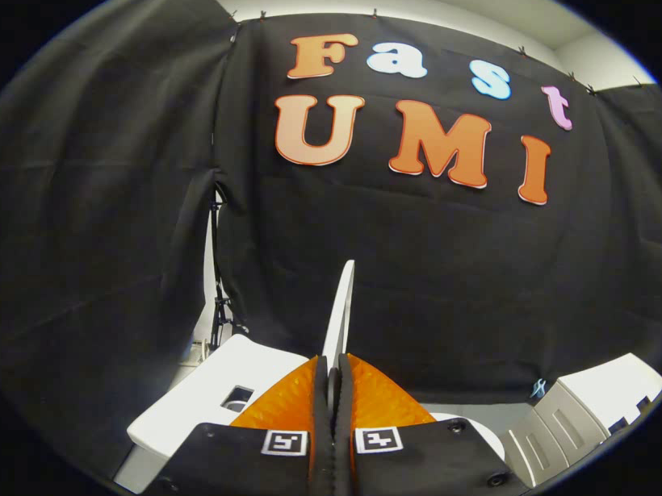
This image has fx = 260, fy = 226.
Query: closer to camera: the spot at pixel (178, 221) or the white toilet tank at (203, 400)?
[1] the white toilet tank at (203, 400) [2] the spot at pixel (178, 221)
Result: 1
